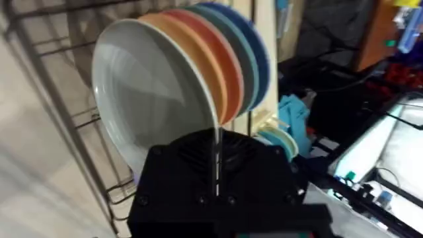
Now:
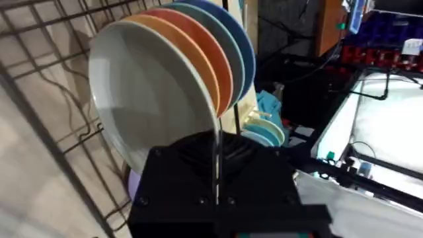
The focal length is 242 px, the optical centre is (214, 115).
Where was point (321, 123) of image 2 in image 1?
[347, 141]
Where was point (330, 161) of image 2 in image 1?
[348, 182]
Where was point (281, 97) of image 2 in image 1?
[310, 105]
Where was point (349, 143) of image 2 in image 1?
[375, 167]
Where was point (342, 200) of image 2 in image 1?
[353, 225]
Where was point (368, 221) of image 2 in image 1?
out of view
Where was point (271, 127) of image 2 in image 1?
[285, 138]
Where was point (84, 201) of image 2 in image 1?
[89, 173]
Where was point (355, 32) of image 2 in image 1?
[406, 51]
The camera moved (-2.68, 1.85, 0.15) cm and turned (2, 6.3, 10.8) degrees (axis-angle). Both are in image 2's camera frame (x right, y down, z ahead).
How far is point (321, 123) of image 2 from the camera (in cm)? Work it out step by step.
In image 1: (347, 141)
Lens distortion: small
Without the rotation = (347, 141) rotated by (-2, -6.3, -10.8) degrees = (318, 126)
Disparity in x = 318 - 321 = -3 px, too small to triangulate
Depth: about 170.0 cm
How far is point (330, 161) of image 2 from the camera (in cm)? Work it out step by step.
In image 1: (348, 182)
Lens distortion: small
Without the rotation = (348, 182) rotated by (-2, -6.3, -10.8) degrees = (326, 164)
Disparity in x = 326 - 330 = -4 px, too small to triangulate
Depth: about 187.5 cm
